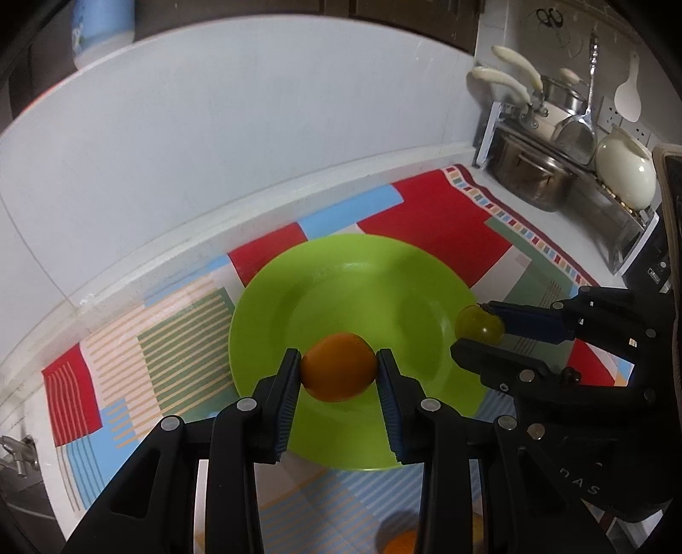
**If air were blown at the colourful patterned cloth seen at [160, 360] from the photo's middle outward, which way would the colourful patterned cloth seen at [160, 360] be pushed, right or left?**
Left.

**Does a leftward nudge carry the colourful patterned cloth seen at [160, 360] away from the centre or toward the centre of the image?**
Away from the centre.

